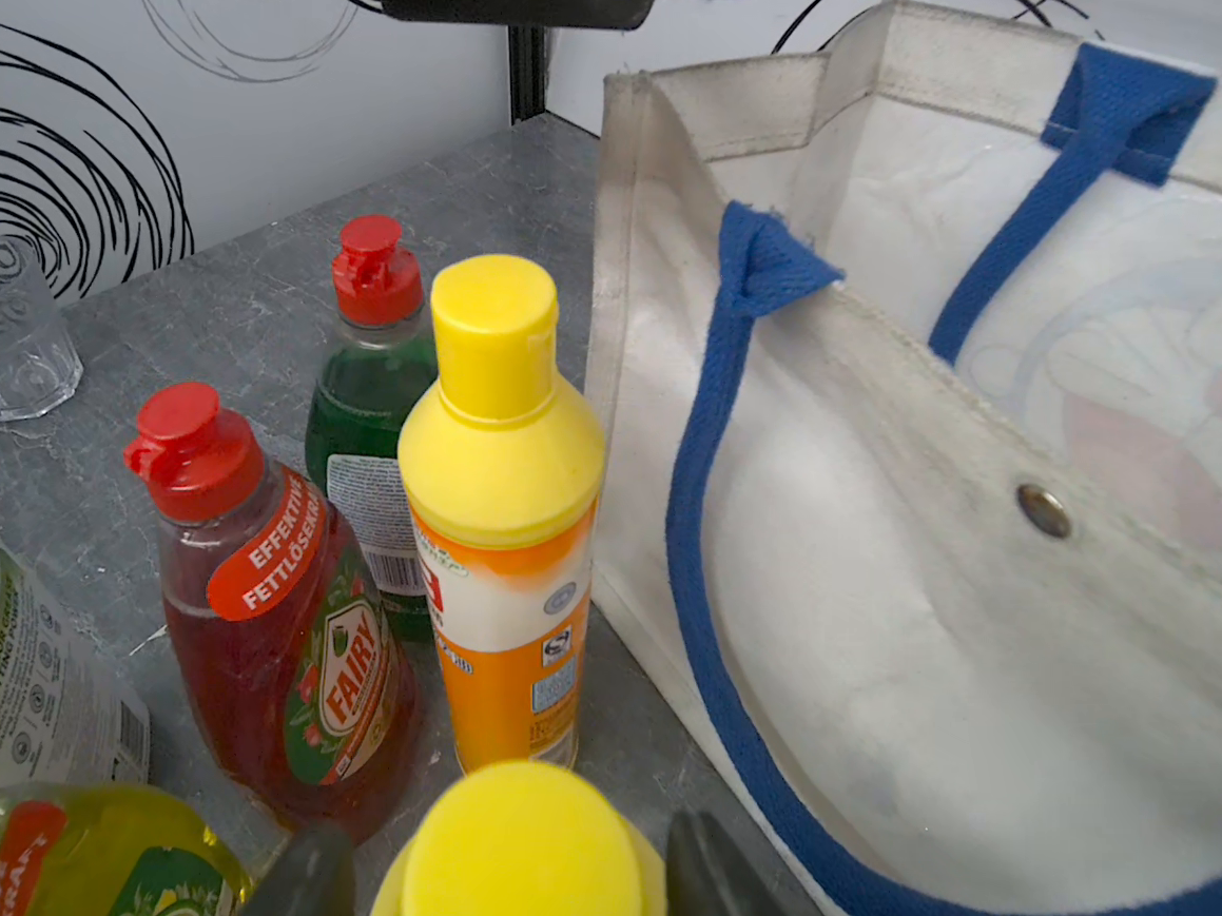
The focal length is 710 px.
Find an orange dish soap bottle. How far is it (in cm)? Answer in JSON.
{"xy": [503, 441], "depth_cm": 16.4}
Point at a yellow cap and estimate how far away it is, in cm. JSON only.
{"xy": [524, 866], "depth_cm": 8.0}
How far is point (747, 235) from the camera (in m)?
0.174
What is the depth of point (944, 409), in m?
0.150
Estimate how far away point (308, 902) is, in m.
0.076
